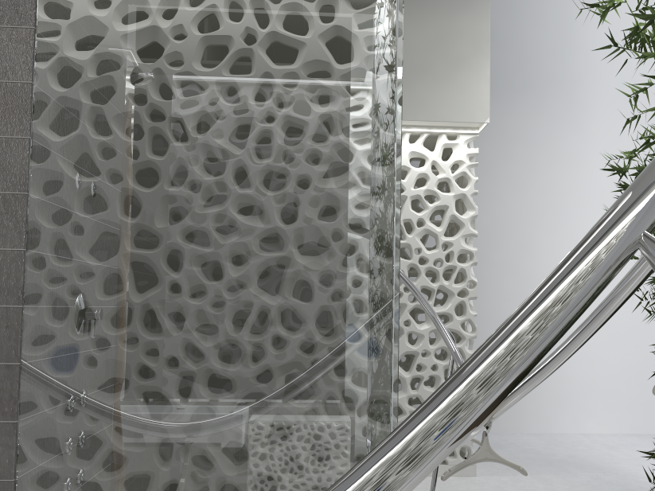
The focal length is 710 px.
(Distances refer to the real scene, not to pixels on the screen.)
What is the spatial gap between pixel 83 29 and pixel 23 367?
0.81 meters

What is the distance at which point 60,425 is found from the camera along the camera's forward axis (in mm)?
1655

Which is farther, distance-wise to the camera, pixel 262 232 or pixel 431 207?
pixel 431 207

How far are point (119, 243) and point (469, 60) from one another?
16.5ft

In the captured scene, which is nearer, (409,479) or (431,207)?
(409,479)

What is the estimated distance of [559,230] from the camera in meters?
8.72

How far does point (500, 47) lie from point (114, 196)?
806 cm

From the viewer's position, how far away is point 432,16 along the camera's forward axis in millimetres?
6172

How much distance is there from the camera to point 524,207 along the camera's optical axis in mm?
8740

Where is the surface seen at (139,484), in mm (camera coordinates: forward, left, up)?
(1646, 437, -556)

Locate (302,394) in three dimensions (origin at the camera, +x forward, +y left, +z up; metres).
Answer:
(1.67, 0.06, -0.35)

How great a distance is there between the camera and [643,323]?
8632mm

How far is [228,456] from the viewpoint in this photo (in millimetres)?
1654

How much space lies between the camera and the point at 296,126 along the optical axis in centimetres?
173

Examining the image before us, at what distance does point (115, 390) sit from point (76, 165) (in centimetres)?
54

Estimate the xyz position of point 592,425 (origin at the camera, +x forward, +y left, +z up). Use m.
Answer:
(8.51, -3.26, -2.22)

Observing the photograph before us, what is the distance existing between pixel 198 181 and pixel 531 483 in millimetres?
5248

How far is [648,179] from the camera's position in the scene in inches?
34.5

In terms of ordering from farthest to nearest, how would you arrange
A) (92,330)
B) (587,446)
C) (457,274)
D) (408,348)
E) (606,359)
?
(606,359), (587,446), (457,274), (408,348), (92,330)

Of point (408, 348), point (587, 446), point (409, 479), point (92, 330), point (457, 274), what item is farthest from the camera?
point (587, 446)

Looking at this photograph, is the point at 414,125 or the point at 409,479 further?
the point at 414,125

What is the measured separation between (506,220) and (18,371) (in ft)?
25.2

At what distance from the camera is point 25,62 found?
1727 millimetres
